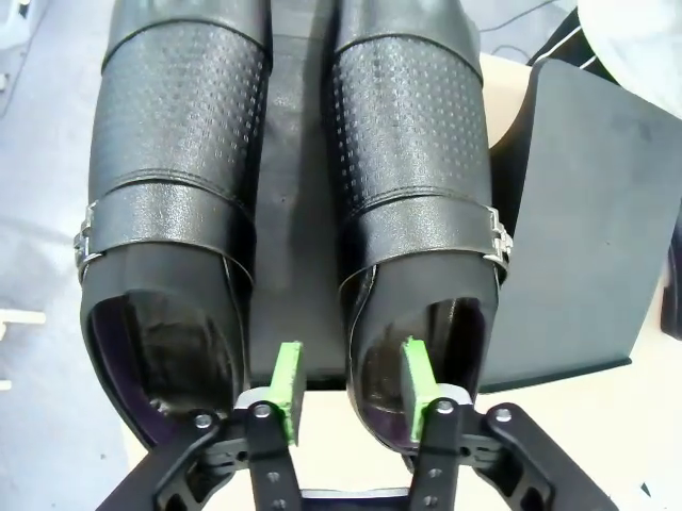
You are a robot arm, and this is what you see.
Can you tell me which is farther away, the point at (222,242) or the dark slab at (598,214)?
dark slab at (598,214)

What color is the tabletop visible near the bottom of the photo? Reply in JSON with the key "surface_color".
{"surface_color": "cream"}

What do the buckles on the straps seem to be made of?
The buckles seem to be made of shiny metal.

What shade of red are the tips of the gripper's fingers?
They're bright green, not red.

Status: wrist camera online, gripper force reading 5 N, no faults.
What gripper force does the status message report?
5 N

